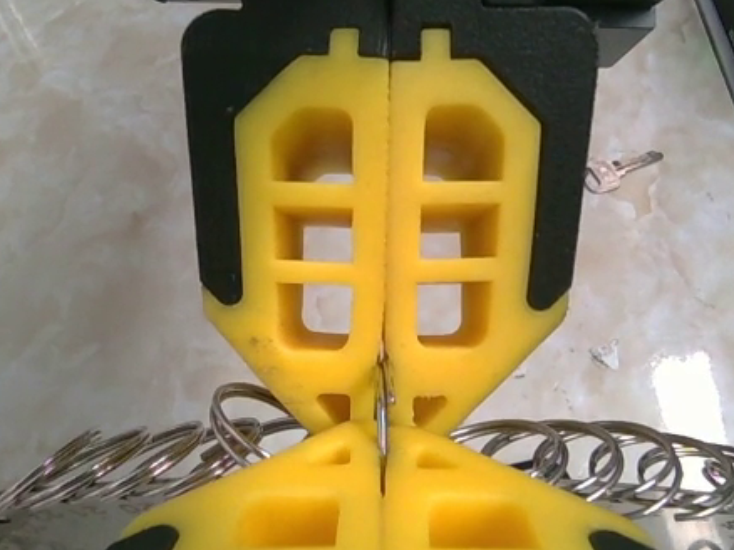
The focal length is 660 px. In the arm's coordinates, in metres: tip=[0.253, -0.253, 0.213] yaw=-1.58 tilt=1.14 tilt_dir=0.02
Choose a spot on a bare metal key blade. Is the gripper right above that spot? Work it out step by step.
Bare metal key blade: at (622, 168)
Spot straight below the gripper: below the image
Gap right in the image ≈ 0.127 m
Gap up in the image ≈ 0.234 m
Image right, in the arm's axes = (cos(yaw), sin(yaw)) = (cos(-1.58), sin(-1.58)) = (-0.009, -1.000)
Image up, in the arm's axes = (-sin(yaw), cos(yaw)) = (1.000, -0.009)
Move = gap right * image right + gap up * image up = 0.127 * (-0.009, -1.000) + 0.234 * (1.000, -0.009) = (0.233, -0.129) m
Target = tip + move = (0.253, -0.253) + (0.233, -0.129) = (0.486, -0.382) m
Distance to move = sqrt(0.233^2 + (-0.129)^2) = 0.266 m
Lined up (within 0.02 m)? 0.266 >= 0.02, so no
